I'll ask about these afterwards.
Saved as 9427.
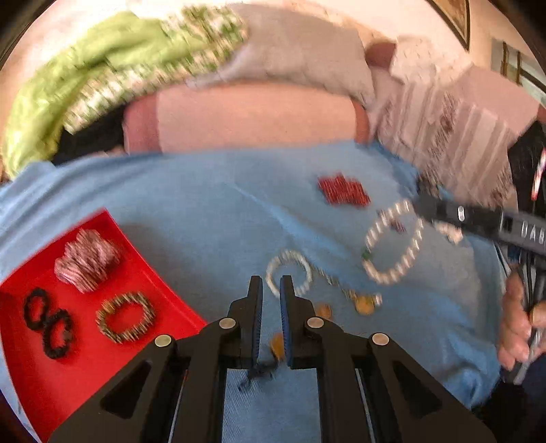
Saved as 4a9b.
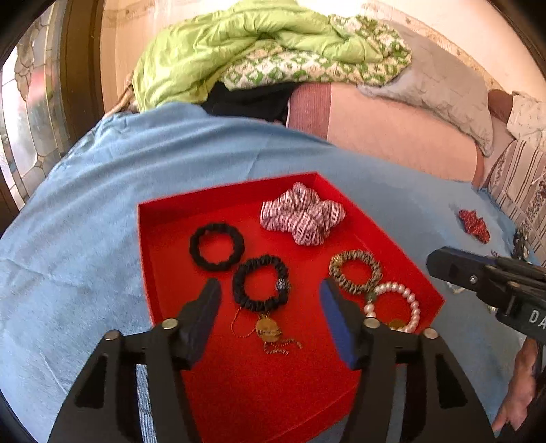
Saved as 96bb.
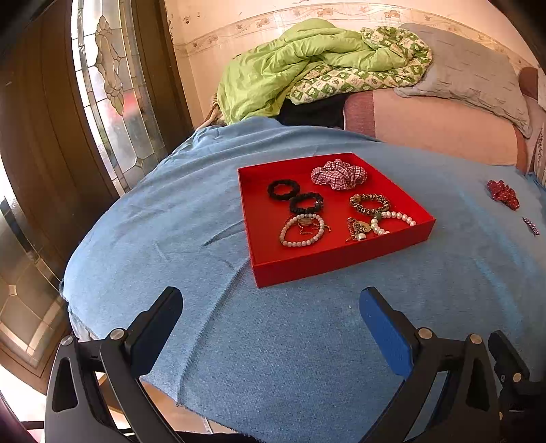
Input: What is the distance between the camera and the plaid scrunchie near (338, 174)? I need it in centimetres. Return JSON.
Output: {"result_cm": 32.1}
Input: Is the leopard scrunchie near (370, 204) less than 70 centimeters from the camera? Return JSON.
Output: {"result": true}
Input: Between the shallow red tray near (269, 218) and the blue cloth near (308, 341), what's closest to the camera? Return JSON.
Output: {"result": "blue cloth"}
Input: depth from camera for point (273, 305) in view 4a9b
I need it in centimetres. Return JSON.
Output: {"result_cm": 15.8}
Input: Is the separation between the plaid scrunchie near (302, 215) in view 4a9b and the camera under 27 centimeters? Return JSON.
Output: {"result": true}
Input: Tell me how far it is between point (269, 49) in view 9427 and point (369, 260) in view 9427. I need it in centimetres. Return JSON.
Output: {"result_cm": 58.0}
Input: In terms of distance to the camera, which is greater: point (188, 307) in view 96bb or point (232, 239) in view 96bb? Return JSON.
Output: {"result": "point (232, 239) in view 96bb"}
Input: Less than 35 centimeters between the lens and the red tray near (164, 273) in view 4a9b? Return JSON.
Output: {"result": true}
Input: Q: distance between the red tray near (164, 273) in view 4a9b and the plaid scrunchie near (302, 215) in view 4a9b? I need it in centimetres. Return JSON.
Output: {"result_cm": 14.6}
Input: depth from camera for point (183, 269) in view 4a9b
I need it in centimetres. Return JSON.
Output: {"result_cm": 17.6}
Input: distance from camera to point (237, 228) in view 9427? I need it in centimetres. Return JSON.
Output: {"result_cm": 28.2}
